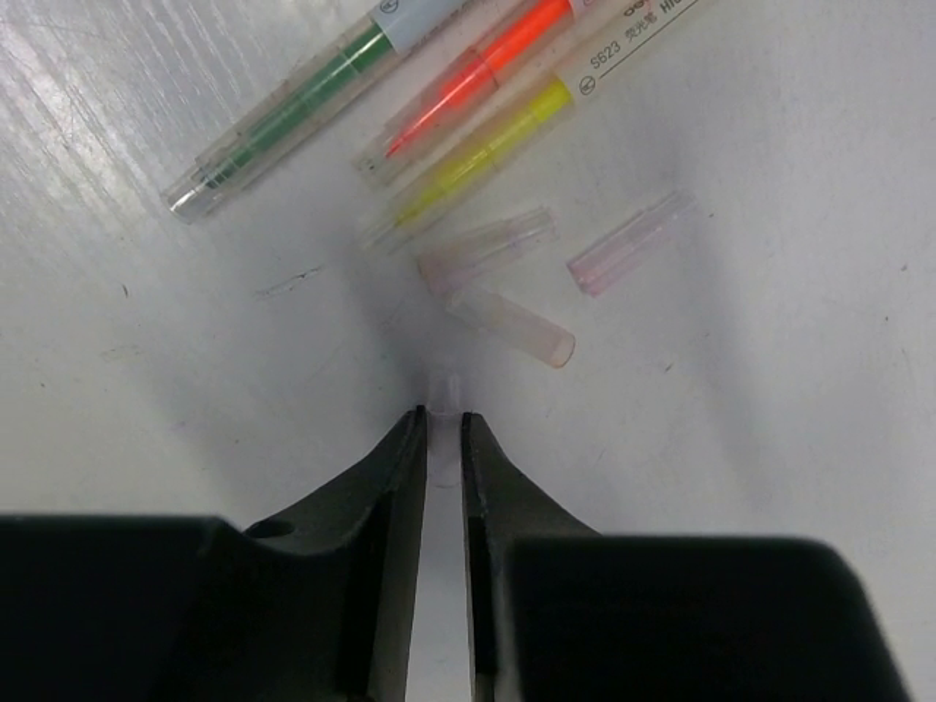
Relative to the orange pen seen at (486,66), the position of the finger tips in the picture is lower.
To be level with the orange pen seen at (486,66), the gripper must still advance 3.8 centimeters.
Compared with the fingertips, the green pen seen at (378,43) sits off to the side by 1.2 centimeters to the left.
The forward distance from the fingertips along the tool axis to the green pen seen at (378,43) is 3.6 centimeters.
